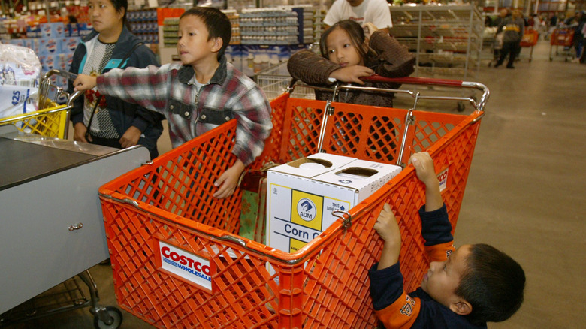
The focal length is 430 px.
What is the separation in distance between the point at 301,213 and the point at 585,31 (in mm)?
14926

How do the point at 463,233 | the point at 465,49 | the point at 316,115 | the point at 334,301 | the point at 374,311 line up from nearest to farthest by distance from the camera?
the point at 334,301 < the point at 374,311 < the point at 316,115 < the point at 463,233 < the point at 465,49

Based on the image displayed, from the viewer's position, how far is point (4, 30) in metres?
9.46

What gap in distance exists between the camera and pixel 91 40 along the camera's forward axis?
252 cm

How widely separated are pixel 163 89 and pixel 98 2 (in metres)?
0.77

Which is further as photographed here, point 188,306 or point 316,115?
point 316,115

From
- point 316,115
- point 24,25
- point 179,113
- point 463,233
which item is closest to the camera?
point 179,113

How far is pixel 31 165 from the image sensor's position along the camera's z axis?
1263 millimetres

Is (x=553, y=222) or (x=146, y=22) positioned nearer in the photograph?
(x=553, y=222)

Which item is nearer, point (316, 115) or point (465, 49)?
point (316, 115)

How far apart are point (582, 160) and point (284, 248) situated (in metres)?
4.37

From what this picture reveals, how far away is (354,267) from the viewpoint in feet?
3.86

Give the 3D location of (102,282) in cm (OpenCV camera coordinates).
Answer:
(-111, 68, 249)

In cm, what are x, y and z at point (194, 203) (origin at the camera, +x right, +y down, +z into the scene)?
(-42, 17, 185)

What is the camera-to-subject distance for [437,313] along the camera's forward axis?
4.27 feet

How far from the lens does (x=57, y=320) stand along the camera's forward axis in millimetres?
2145

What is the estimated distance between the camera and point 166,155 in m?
1.59

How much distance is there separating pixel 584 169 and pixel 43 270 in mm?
4788

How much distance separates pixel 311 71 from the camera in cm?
231

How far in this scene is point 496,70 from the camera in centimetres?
1251

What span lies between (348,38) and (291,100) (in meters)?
0.46

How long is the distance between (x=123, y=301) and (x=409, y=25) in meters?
7.34

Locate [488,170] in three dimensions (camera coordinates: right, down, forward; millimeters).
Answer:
(1971, 64, 4309)
